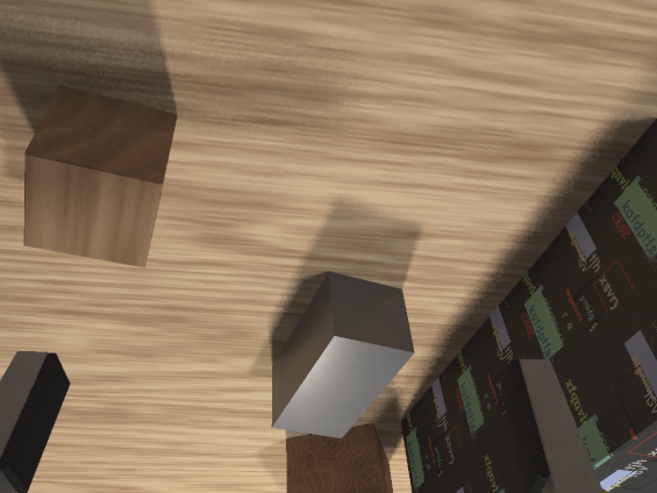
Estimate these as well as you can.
The camera is separated from the point at [12, 276] by 10.5 inches.
The z-distance from the camera to the box near [599, 349] is 9.1 inches.
A straight line from the point at [227, 358] to the block near [340, 356] would be 3.3 inches long.
From the lens, the block near [340, 356] is about 10.3 inches away.
